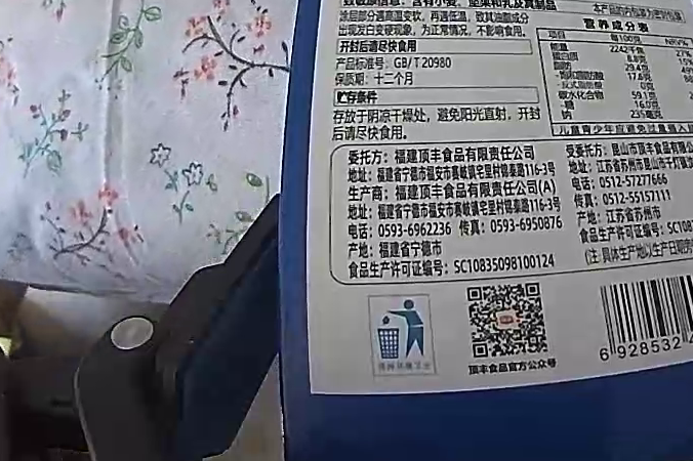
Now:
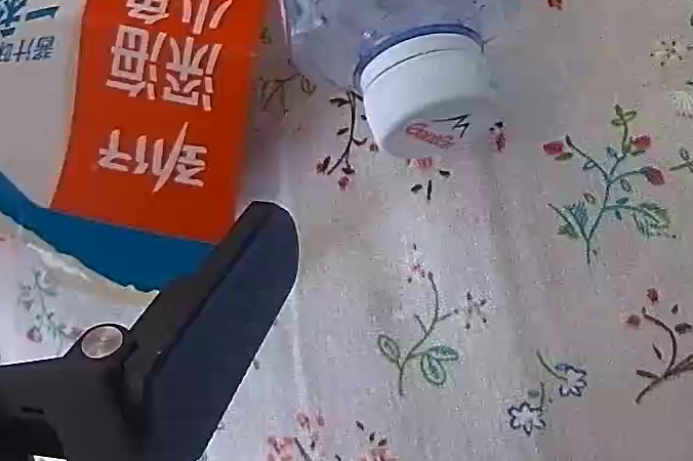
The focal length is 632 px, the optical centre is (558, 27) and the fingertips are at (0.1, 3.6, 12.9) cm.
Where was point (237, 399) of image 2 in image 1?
[171, 1]
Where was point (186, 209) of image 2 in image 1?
out of view
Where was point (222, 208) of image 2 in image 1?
out of view
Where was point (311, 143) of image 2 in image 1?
out of view
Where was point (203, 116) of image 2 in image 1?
out of view
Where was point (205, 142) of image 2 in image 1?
out of view
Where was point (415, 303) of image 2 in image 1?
out of view
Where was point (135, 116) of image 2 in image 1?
out of view
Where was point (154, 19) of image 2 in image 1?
out of view
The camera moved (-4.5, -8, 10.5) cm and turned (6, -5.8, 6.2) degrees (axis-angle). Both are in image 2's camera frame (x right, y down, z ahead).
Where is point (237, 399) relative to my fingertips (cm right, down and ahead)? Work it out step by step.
In image 1: (171, 1)
Lens distortion: too large to triangulate
Depth ≈ 14.3 cm
Right of the camera ≈ -9.3 cm
Down from the camera ≈ 10.8 cm
From the fingertips = (right, down, depth) - fingertips = (-9.3, 10.8, 14.3) - (0.1, 3.6, 12.9) = (-9.4, 7.2, 1.4) cm
Would closing now pinch that exact spot? no
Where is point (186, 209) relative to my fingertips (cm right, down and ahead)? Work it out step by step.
In image 1: out of view, so can't triangulate
Depth ≈ 14.5 cm
Right of the camera ≈ -10.1 cm
Down from the camera ≈ 4.9 cm
From the fingertips = (right, down, depth) - fingertips = (-10.1, 4.9, 14.5) - (0.1, 3.6, 12.9) = (-10.2, 1.3, 1.6) cm
Would closing now pinch that exact spot? no
